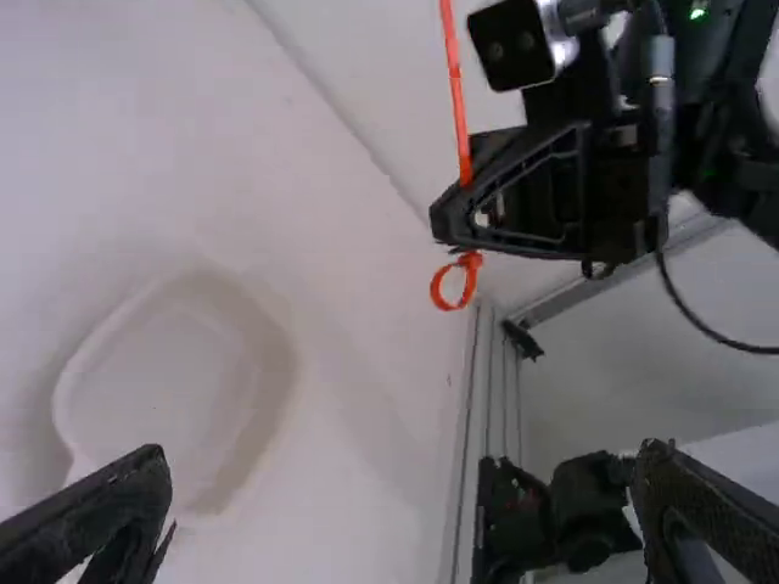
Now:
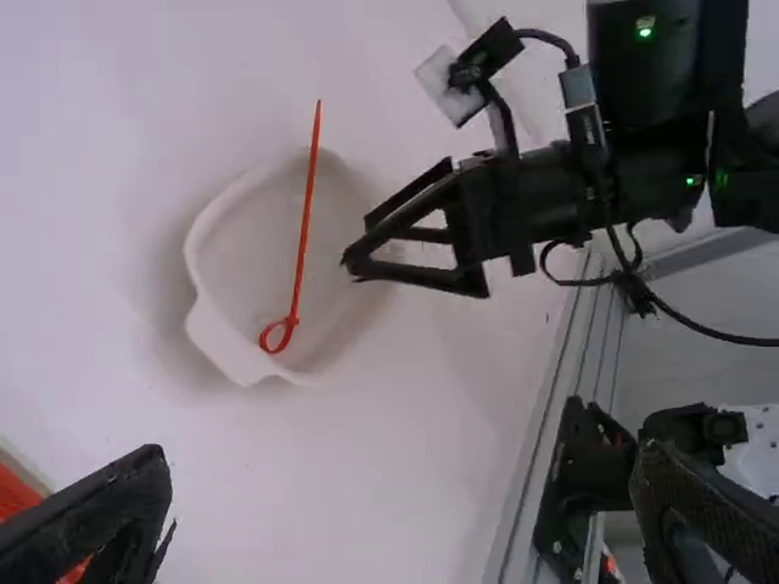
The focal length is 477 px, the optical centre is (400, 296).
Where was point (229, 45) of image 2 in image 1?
[87, 170]
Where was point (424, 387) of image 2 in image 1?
[338, 489]
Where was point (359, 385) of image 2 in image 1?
[270, 506]
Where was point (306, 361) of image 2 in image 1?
[208, 498]
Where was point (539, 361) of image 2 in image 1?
[448, 429]
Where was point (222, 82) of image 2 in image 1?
[82, 210]
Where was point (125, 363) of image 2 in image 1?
out of view
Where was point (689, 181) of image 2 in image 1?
moved
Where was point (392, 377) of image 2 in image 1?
[304, 488]
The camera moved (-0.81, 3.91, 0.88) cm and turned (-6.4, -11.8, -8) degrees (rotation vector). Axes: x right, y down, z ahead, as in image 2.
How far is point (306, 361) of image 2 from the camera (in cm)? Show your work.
Same point in image 1: (208, 498)
Lens distortion: small
Without the rotation = (208, 498) rotated by (6.4, 11.8, 8) degrees = (300, 409)
Disparity in y = 409 - 361 = 48 px
Pixels from centre = 409 - 296 = 113 px
Depth = (focal length * move down - pixels from centre * move ahead) / disparity = (477 * 3.91 - 113 * 0.88) / 48 = (1865.07 - 99.44) / 48 = 1765.63 / 48 = 36.8 cm
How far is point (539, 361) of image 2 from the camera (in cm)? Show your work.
Same point in image 1: (448, 429)
Lens distortion: small
Without the rotation = (448, 429) rotated by (6.4, 11.8, 8) degrees = (532, 389)
Disparity in y = 389 - 361 = 28 px
Pixels from centre = 389 - 296 = 93 px
Depth = (focal length * move down - pixels from centre * move ahead) / disparity = (477 * 3.91 - 93 * 0.88) / 28 = (1865.07 - 81.84) / 28 = 1783.23 / 28 = 63.7 cm
